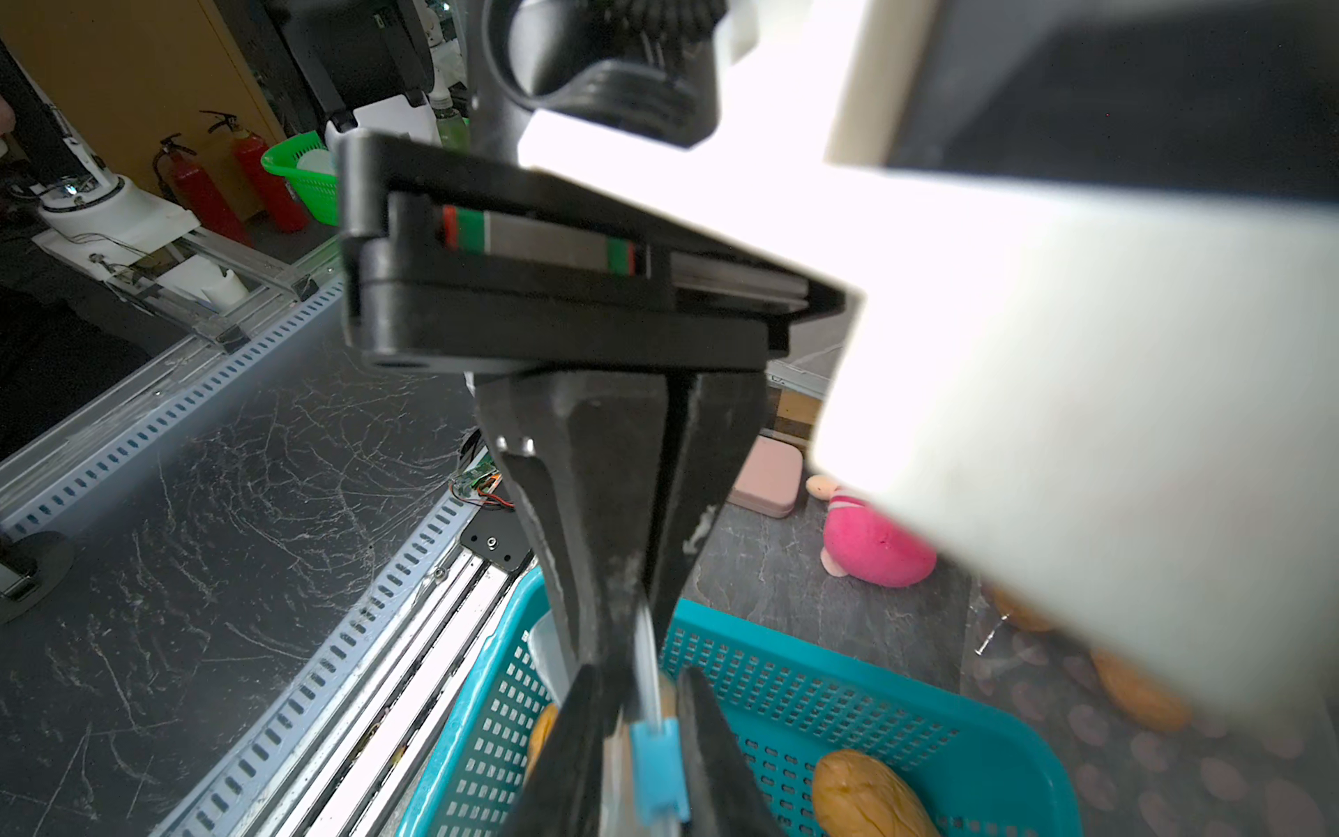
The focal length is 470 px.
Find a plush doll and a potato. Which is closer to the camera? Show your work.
Plush doll: pixel (872, 550), depth ≈ 40.1 cm
Potato: pixel (867, 803), depth ≈ 30.1 cm
Comparison: 30.1 < 40.1
Closer: potato
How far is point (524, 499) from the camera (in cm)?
11.9
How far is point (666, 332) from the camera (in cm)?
8.1
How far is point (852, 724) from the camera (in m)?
0.33
